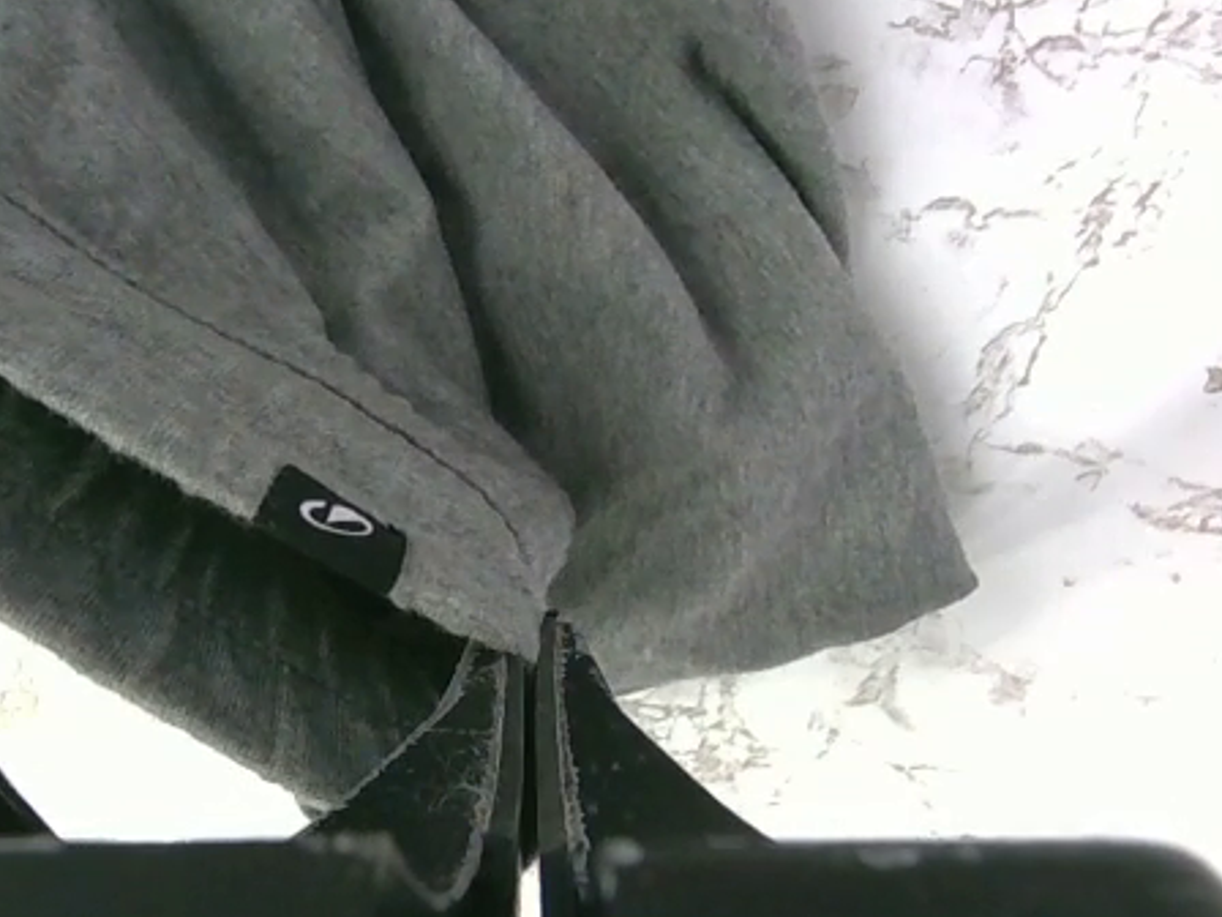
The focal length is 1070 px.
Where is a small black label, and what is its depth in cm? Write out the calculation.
Location: (304, 514)
Edge pixels: (271, 494), (401, 569)
Size in pixels = √((401 − 271)² + (569 − 494)²) = 150 px
Real size ≈ 1.9 cm
Depth = focal length × real size ÷ size in pixels = 1070 × 1.9 ÷ 150 = 13.6 cm
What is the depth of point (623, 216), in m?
0.20
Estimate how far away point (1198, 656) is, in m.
0.23
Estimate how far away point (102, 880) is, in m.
0.03
